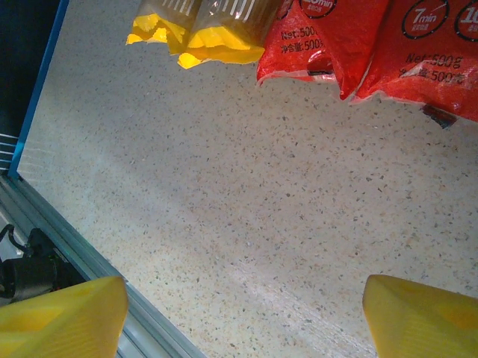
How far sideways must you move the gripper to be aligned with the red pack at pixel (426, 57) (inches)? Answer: 3.5in to the right
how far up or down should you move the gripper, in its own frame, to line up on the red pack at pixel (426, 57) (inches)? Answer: 2.5in up
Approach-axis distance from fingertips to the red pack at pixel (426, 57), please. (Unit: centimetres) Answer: Approximately 8.7cm
